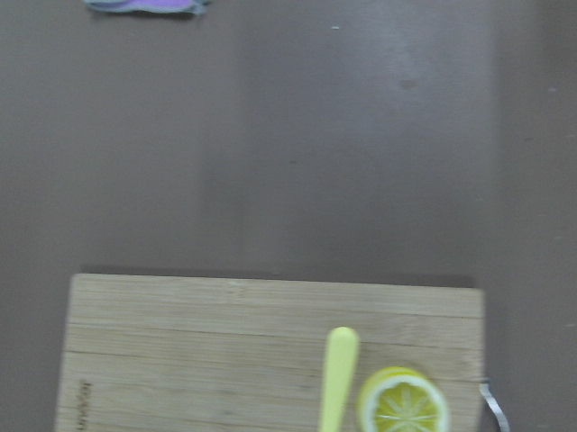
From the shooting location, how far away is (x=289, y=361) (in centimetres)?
31.7

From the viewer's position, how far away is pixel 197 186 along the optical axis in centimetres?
36.5

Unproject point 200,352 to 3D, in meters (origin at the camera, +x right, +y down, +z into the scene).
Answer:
(-0.070, 0.109, 0.328)

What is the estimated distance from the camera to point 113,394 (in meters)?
0.335

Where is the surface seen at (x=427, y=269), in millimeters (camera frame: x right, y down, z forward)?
(108, 43, 326)

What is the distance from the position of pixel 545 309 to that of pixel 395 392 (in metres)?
0.131

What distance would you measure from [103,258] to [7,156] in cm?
14.5

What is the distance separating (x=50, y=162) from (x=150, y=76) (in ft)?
0.409

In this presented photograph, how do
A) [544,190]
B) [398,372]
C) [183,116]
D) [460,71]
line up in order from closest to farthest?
[398,372] < [544,190] < [460,71] < [183,116]

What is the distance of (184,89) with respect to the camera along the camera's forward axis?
0.378 meters

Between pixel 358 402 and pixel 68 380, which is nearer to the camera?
pixel 358 402

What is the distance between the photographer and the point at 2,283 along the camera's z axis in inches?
15.13

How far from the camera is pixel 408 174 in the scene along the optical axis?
33.7 centimetres

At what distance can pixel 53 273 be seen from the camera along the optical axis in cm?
37.7

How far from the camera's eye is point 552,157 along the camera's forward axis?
1.055 ft

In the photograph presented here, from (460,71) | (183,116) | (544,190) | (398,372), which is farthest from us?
(183,116)

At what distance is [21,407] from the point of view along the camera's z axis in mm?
366

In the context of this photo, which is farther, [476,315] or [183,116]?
[183,116]

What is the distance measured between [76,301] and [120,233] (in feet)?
0.219

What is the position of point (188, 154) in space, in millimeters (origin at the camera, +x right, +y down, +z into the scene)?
(-89, -54, 370)

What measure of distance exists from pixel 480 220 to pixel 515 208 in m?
0.027

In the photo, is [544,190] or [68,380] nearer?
[544,190]

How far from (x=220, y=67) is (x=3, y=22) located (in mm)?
240
